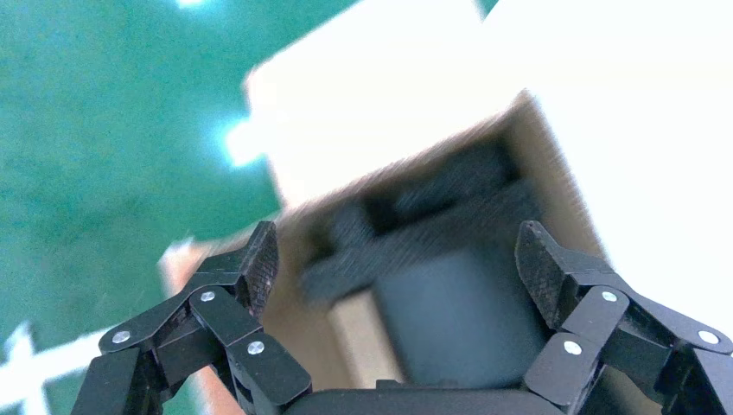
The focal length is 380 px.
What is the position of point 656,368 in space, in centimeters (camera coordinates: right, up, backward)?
(7.3, -4.0, -9.5)

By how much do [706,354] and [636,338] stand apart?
0.045 ft

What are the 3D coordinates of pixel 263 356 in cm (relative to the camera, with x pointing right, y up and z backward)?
(-2.4, -3.3, -8.5)

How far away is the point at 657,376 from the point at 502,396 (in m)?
0.054

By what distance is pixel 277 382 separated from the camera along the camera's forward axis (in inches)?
3.05

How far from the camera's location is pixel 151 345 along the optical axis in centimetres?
9.3

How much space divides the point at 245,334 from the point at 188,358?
0.022 m

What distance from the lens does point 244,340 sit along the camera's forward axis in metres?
0.089

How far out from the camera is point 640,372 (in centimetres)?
9.8

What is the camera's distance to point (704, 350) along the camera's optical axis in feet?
0.284

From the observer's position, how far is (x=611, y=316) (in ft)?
0.312

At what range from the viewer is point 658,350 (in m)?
0.093

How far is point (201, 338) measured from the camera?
0.100 metres

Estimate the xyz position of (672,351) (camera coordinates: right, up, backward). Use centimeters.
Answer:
(7.4, -3.4, -9.1)

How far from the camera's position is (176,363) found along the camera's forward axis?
98 mm
